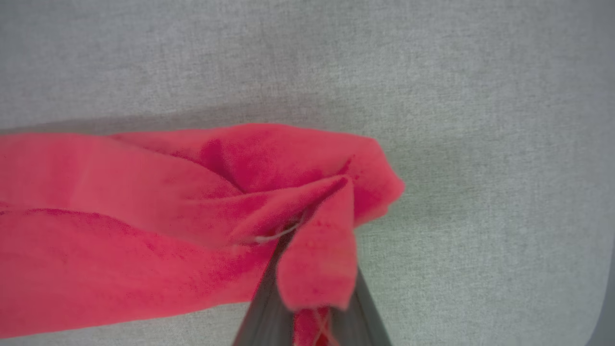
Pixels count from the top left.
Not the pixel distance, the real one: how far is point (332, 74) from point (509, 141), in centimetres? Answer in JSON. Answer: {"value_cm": 10.5}
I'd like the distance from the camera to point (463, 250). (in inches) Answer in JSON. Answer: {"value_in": 5.4}
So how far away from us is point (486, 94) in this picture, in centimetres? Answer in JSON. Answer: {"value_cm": 12.4}
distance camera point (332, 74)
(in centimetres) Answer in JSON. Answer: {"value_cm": 13.1}
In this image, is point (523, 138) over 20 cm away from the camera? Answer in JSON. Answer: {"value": false}
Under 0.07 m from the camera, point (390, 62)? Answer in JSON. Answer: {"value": false}
